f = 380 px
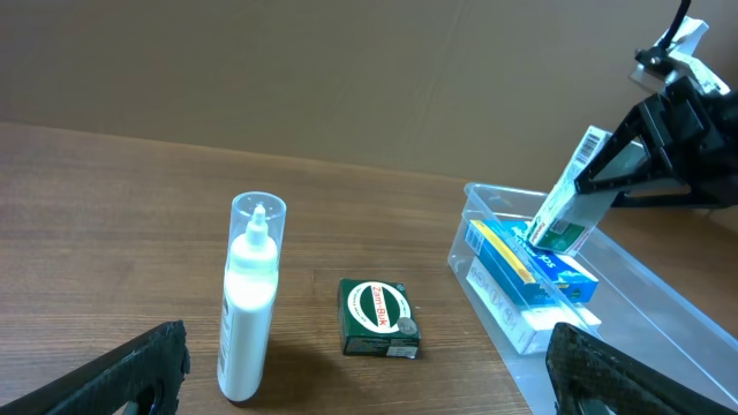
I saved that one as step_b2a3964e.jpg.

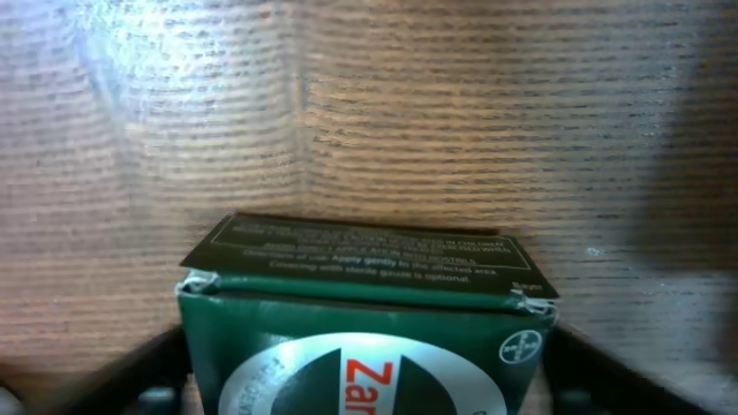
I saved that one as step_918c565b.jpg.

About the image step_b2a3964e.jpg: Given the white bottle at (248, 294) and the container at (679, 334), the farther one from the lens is the container.
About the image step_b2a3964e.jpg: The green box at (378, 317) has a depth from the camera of 0.311 metres.
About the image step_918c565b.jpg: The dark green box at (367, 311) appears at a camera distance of 0.057 metres.
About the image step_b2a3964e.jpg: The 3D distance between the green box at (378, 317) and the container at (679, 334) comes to 0.247 metres.
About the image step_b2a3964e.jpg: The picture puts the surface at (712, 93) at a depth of 0.251 metres.
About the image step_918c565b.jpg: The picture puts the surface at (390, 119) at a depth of 0.074 metres.
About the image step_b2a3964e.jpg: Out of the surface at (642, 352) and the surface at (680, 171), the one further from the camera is the surface at (642, 352).
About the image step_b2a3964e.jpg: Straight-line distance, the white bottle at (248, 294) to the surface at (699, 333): 0.339 metres.
